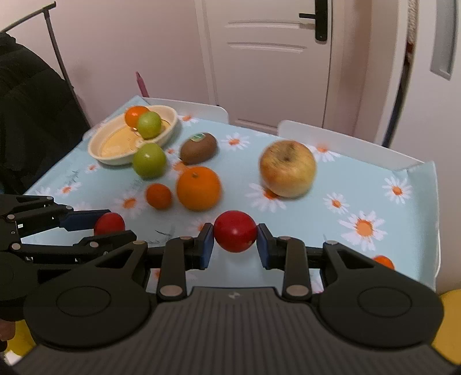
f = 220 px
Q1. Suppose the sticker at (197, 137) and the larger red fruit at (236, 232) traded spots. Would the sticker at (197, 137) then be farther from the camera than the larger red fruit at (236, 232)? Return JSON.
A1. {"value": "no"}

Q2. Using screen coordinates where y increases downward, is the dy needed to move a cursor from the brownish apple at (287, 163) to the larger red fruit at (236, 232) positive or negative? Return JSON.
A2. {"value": "positive"}

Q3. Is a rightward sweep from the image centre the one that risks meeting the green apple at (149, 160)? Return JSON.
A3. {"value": "no"}

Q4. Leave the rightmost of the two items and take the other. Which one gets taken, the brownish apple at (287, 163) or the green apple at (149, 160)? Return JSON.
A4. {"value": "the green apple"}

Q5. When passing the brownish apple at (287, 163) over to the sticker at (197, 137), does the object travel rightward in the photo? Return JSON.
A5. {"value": "no"}

